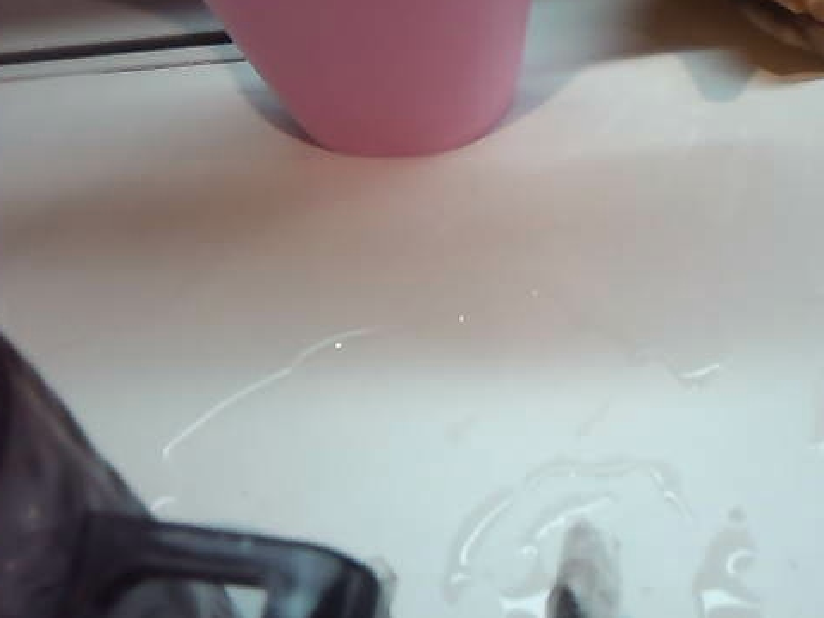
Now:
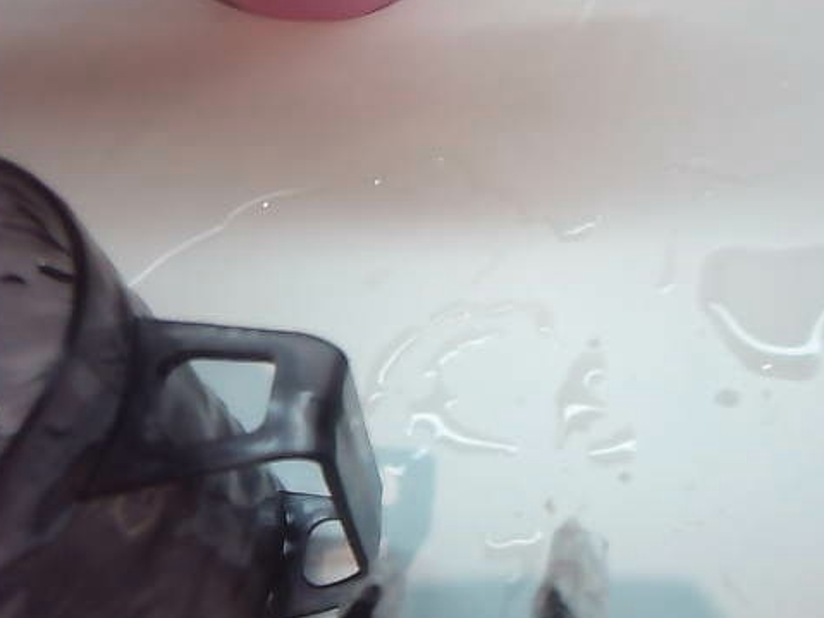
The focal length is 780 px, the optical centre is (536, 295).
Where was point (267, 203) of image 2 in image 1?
[339, 344]
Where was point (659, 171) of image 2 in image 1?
[794, 302]
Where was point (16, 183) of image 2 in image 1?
moved
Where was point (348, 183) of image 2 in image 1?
[430, 320]
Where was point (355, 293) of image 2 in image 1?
[435, 447]
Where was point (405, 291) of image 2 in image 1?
[494, 445]
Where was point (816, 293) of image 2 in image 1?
out of view
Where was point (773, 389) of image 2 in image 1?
out of view
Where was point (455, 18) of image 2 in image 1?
[546, 149]
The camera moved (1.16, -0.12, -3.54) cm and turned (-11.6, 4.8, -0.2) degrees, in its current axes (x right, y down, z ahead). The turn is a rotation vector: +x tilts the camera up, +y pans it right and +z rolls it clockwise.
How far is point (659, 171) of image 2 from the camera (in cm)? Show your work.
Same point in image 1: (794, 302)
Lens distortion: small
Corrected for the turn = (794, 302) rotated by (11.6, -4.8, 0.2) degrees = (727, 145)
Shift in x = 727 - 659 = 68 px
Pixels from centre = 727 - 536 = 191 px
Depth = (focal length · move right - pixels from centre · move ahead) / shift = (780 · 1.16 - 191 · (-3.54)) / 68 = (904.8 - (-676.14)) / 68 = 1580.94 / 68 = 23.2 cm
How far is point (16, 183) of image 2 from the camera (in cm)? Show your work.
Same point in image 1: it moved, so can't triangulate
Depth by eye ≈ 11.5 cm
